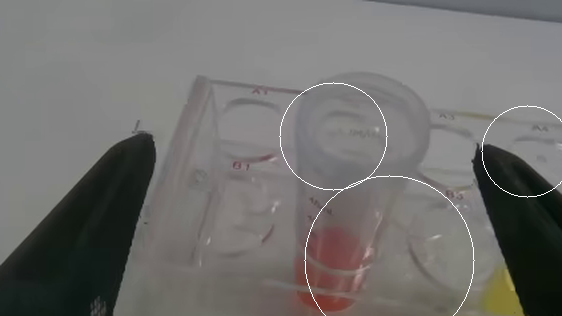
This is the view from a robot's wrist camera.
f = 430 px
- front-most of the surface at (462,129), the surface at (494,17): the surface at (462,129)
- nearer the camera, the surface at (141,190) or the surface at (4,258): the surface at (141,190)
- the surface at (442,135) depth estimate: 257 mm
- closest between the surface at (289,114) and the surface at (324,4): the surface at (289,114)
